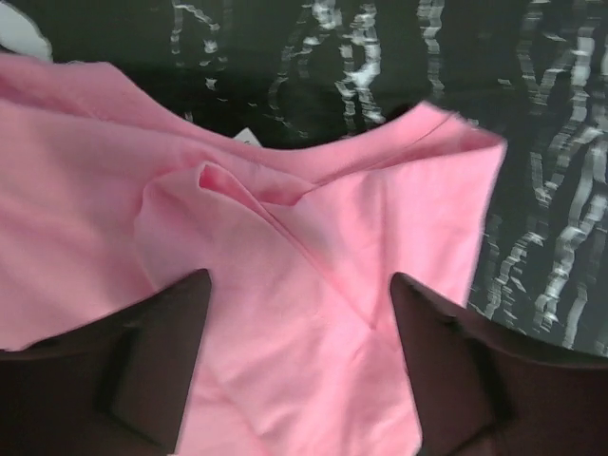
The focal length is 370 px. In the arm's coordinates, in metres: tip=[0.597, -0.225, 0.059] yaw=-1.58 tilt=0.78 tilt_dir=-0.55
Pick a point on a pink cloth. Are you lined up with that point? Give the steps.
Pink cloth: pixel (123, 199)
Where the gripper would land if lowered vertically: (286, 269)
Error right in the image ≈ -0.061 m
Error up in the image ≈ 0.032 m
Image right, in the arm's axes = (cos(yaw), sin(yaw)) = (cos(-1.58), sin(-1.58)) = (-0.009, -1.000)
Image up, in the arm's axes = (-sin(yaw), cos(yaw)) = (1.000, -0.009)
Move = error right × image right + error up × image up = -0.061 × (-0.009, -1.000) + 0.032 × (1.000, -0.009) = (0.033, 0.061) m
Goal = tip + move = (0.597, -0.225) + (0.033, 0.061) = (0.630, -0.164) m
Distance to move = √(0.033² + 0.061²) = 0.069 m
Lined up (within 0.02 m)? 0.069 ≥ 0.02, so no
